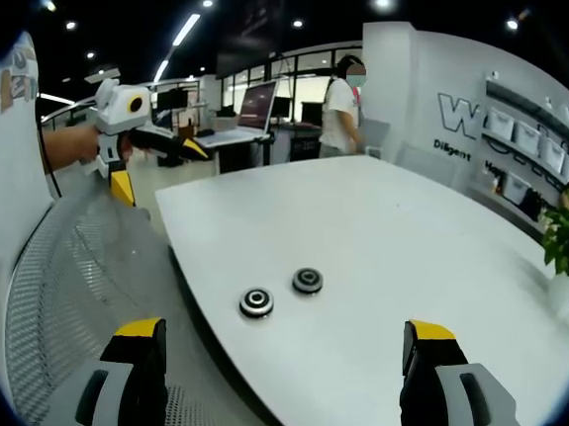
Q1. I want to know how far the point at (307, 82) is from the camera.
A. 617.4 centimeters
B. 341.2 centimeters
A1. B

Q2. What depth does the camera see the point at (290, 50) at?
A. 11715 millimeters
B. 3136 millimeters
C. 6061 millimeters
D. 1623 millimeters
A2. B

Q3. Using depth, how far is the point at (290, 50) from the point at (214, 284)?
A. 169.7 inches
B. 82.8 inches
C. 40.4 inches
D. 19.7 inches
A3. A

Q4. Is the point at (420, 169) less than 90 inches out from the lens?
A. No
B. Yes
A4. B

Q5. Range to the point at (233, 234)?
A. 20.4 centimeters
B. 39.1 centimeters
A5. B

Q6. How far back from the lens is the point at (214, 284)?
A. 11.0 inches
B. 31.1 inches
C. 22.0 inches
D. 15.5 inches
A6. A

